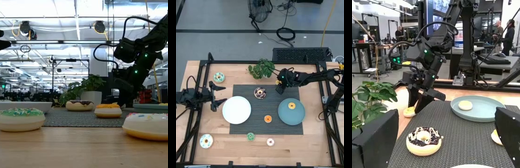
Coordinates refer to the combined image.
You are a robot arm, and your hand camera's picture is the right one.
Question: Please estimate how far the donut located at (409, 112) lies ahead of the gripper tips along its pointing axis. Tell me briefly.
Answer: Around 35.1 centimeters to go.

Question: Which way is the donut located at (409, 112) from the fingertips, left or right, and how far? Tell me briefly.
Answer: 8.6 centimeters to the left, approximately.

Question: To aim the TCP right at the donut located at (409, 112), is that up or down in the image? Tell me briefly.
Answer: In the picture, down.

